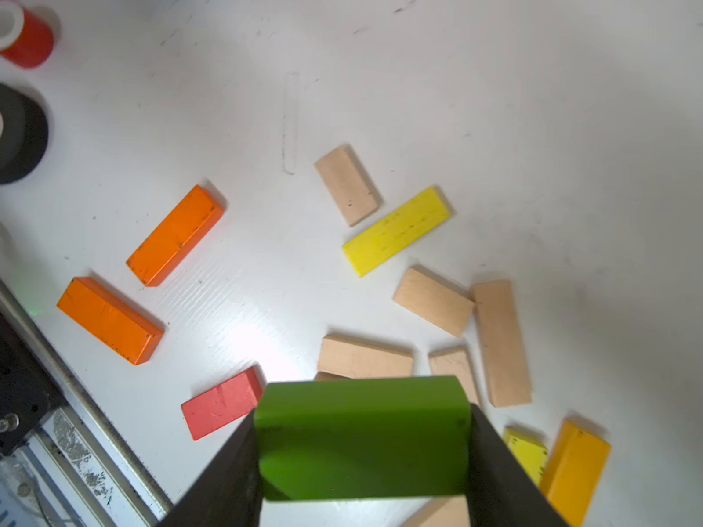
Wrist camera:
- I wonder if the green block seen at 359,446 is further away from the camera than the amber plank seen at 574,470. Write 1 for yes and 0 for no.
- 0
